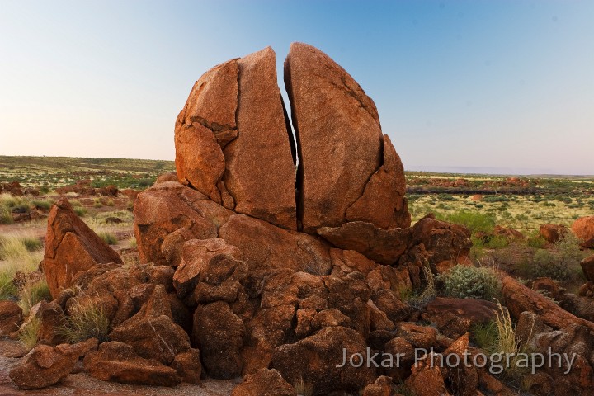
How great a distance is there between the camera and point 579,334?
6336 millimetres

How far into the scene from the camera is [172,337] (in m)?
5.56

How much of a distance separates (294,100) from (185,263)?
4821 millimetres

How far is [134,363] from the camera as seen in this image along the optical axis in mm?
5164

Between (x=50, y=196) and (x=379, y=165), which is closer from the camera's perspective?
(x=379, y=165)

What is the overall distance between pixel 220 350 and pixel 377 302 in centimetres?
313

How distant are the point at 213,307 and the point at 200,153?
434 cm

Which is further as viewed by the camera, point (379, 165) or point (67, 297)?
point (379, 165)

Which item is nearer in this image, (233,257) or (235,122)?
(233,257)

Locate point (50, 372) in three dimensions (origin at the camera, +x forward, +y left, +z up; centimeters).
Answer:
(468, 273, -194)

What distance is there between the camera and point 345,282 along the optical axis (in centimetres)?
689

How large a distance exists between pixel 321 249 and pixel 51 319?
5.43 meters

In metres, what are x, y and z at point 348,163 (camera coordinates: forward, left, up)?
(9.41, -1.15, 0.76)

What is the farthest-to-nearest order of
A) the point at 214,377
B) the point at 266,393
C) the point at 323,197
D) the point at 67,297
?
the point at 323,197
the point at 67,297
the point at 214,377
the point at 266,393

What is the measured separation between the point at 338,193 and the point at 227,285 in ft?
13.0

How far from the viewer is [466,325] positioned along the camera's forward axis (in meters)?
7.21

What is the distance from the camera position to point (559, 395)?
5.80 metres

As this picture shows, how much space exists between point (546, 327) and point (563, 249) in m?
7.44

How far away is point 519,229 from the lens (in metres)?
23.9

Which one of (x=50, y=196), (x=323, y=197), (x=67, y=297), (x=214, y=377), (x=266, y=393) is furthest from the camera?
(x=50, y=196)

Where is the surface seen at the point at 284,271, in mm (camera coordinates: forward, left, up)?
(7090, 215, -1227)

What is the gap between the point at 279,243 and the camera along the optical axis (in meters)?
9.22

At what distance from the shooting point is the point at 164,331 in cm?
554
